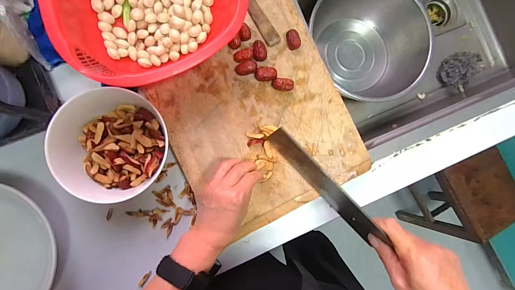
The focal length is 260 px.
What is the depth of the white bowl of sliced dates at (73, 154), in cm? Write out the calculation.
Edge pixels: (43, 145), (168, 145)
Physical size ≈ 18.0 cm
Size in pixels = 168 − 43 = 125 px
Depth = focal length × physical size / size in pixels = 260 × 18.0 / 125 = 37.4 cm
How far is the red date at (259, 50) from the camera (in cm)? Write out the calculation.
Edge pixels: (258, 39), (261, 61)
Physical size ≈ 3.5 cm
Size in pixels = √((261 − 258)² + (61 − 39)²) = 22 px
Depth = focal length × physical size / size in pixels = 260 × 3.5 / 22 = 41.4 cm
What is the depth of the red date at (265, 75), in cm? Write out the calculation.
Edge pixels: (254, 74), (277, 74)
Physical size ≈ 3.7 cm
Size in pixels = 277 − 254 = 23 px
Depth = focal length × physical size / size in pixels = 260 × 3.7 / 23 = 41.8 cm
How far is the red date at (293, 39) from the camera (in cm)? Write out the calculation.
Edge pixels: (292, 29), (292, 50)
Physical size ≈ 3.5 cm
Size in pixels = 50 − 29 = 21 px
Depth = focal length × physical size / size in pixels = 260 × 3.5 / 21 = 43.3 cm
